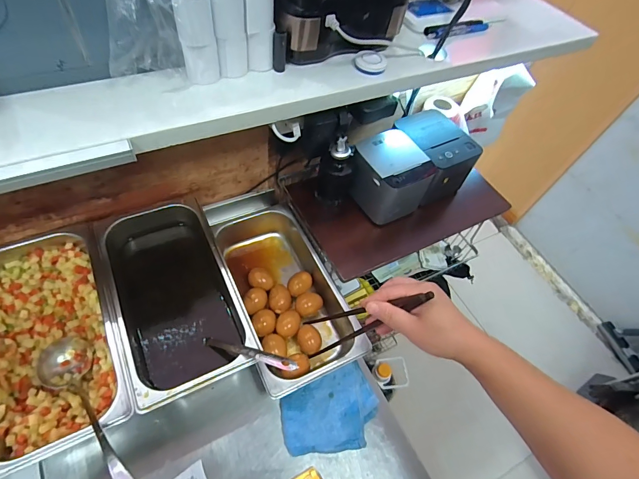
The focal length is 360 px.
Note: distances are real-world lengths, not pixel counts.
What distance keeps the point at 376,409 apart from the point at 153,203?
1.656ft

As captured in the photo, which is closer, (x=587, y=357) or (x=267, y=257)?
(x=267, y=257)

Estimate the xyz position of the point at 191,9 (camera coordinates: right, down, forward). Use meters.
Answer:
(-0.150, -0.269, 0.425)

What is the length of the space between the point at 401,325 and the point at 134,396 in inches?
13.71

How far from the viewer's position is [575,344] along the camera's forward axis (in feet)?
5.45

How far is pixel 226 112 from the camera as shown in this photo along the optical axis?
1.581ft

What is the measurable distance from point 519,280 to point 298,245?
1466 millimetres

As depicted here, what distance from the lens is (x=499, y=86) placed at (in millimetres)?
803

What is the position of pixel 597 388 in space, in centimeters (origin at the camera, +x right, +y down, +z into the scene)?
(94.0, 50.6, 126.6)

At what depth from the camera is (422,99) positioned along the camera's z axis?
75.5 centimetres

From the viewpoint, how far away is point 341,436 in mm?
545

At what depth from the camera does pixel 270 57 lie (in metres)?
0.53

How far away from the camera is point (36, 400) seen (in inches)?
19.50

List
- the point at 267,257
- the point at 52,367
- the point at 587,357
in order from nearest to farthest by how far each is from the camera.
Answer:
the point at 52,367 < the point at 267,257 < the point at 587,357

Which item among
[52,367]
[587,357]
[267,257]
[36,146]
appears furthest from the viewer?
[587,357]

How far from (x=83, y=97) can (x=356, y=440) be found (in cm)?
61.2

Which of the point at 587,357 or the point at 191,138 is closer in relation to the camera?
the point at 191,138

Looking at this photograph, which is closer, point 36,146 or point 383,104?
point 36,146

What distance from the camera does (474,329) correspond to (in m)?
0.41

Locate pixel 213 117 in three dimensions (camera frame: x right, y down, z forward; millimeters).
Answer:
(-140, -160, 475)

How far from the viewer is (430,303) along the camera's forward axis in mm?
419

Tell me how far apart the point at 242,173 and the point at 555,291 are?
1.70 m

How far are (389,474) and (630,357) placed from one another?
163.5 centimetres
